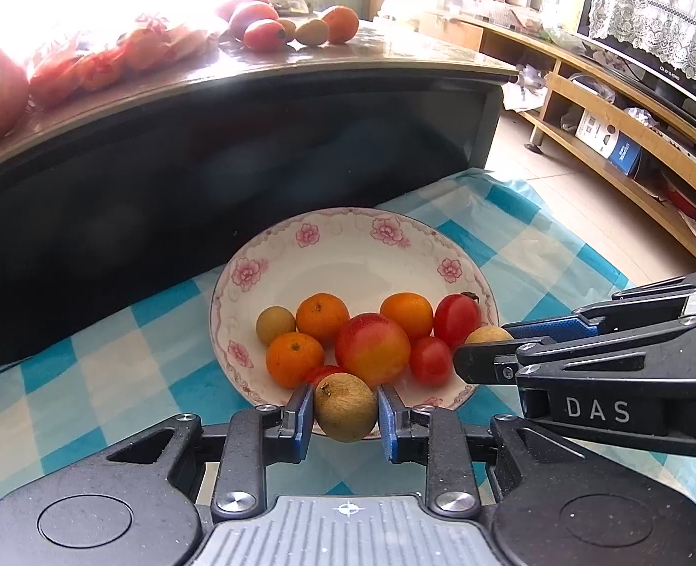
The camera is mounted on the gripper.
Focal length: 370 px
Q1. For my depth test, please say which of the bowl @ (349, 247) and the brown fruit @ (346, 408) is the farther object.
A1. the bowl

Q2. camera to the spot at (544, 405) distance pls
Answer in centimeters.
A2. 10.2 cm

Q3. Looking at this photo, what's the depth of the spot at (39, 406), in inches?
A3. 7.3 in

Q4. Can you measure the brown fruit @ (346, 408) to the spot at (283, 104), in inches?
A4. 7.9 in

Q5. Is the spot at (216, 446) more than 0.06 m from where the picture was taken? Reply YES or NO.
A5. YES

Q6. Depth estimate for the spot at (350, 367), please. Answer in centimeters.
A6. 19.5 cm

